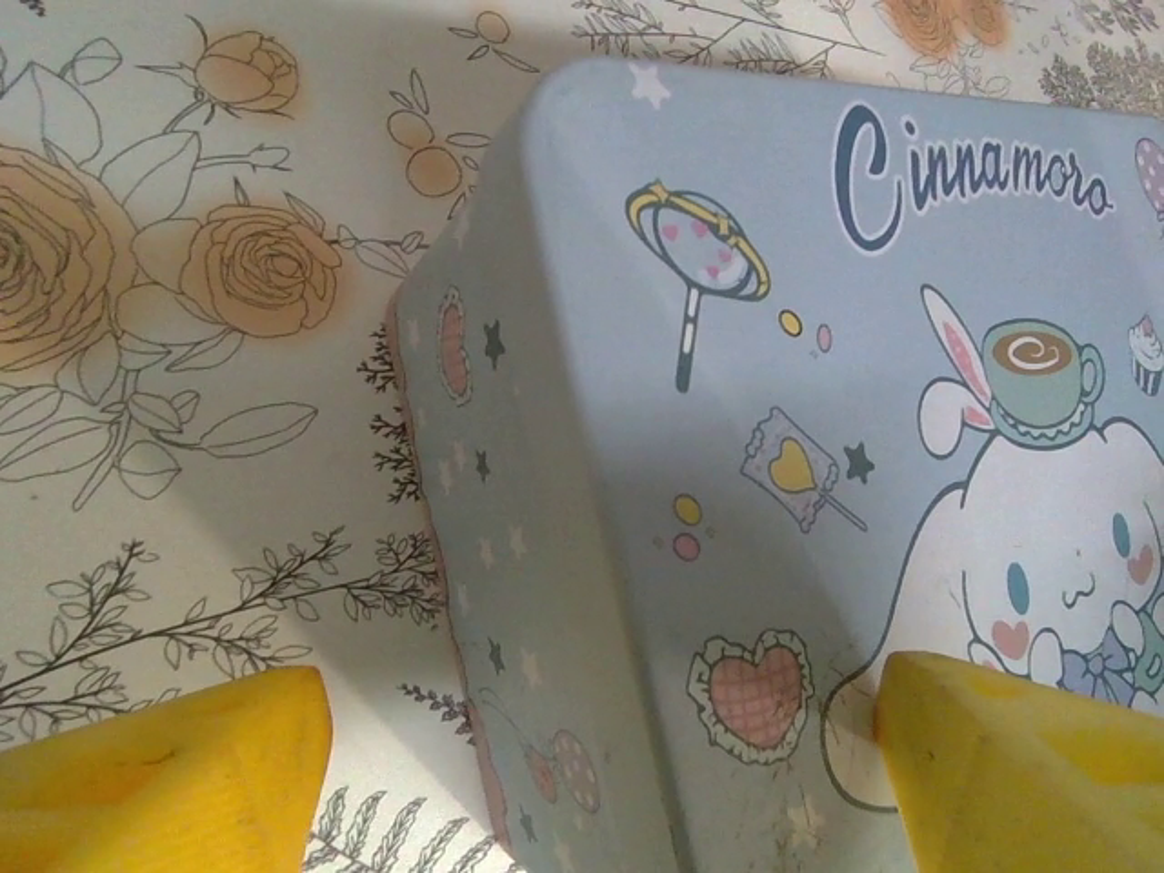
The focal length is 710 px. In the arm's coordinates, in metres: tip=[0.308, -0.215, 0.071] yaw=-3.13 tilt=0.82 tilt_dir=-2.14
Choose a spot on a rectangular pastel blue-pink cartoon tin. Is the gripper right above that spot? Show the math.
Rectangular pastel blue-pink cartoon tin: at (782, 364)
Spot straight below the gripper: (601, 696)
Offset right in the picture ~ 0.016 m
Offset up in the picture ~ 0.043 m
Picture right, in the arm's axes = (cos(yaw), sin(yaw)) = (cos(-3.13), sin(-3.13)) = (-1.000, -0.012)
Picture up, in the arm's axes = (-sin(yaw), cos(yaw)) = (0.012, -1.000)
Move = offset right * picture right + offset up * picture up = 0.016 * (-1.000, -0.012) + 0.043 * (0.012, -1.000) = (-0.015, -0.043) m
New position = tip + move = (0.308, -0.215) + (-0.015, -0.043) = (0.293, -0.258) m
Distance to move = sqrt((-0.015)**2 + (-0.043)**2) = 0.046 m
Lined up (within 0.02 m)? 0.046 >= 0.02, so no
